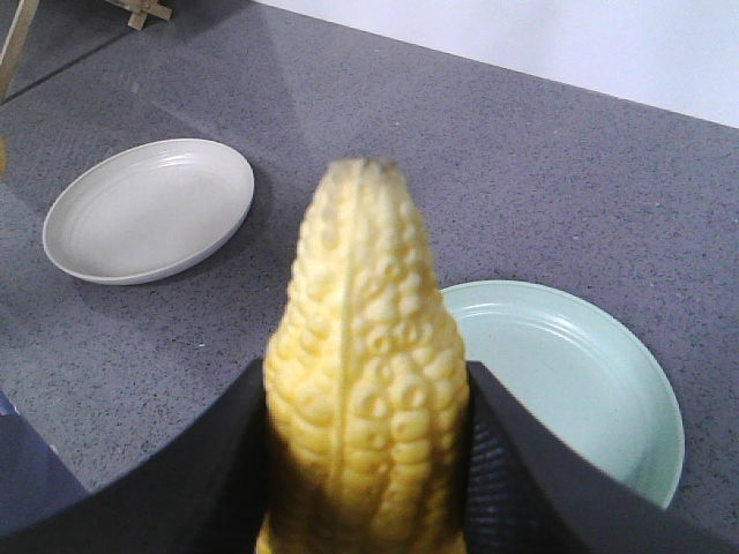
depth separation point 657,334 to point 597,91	19 centimeters
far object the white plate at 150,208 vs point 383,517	the white plate at 150,208
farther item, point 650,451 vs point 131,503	point 650,451
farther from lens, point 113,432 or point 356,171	point 113,432
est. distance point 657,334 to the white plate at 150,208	48 centimeters
